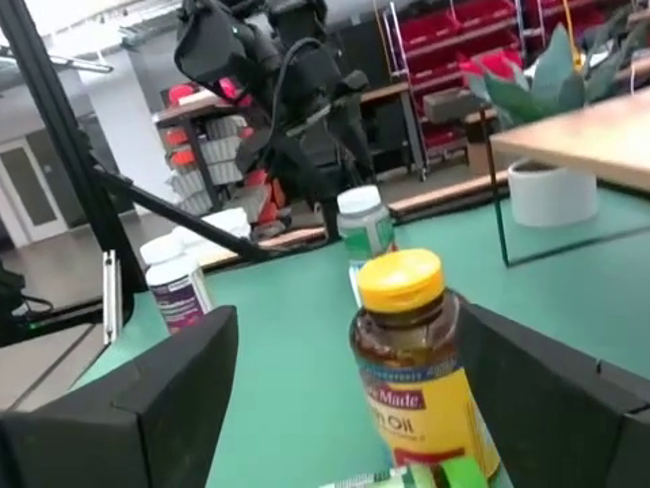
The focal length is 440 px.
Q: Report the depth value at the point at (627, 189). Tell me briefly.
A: 59.3 cm or so.
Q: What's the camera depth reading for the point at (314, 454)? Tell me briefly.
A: 31.5 cm, roughly.
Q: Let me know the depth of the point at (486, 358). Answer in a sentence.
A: It's about 9.2 cm away.
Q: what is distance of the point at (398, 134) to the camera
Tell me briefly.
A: Maybe 385.0 cm.
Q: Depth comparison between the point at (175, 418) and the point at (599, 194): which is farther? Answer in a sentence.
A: It would be the point at (599, 194).
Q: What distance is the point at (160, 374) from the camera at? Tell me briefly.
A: 6.7 cm from the camera.
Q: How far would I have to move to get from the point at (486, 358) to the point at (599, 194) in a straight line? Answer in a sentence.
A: The distance is about 61.7 cm.
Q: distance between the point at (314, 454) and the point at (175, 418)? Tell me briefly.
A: ~27.8 cm
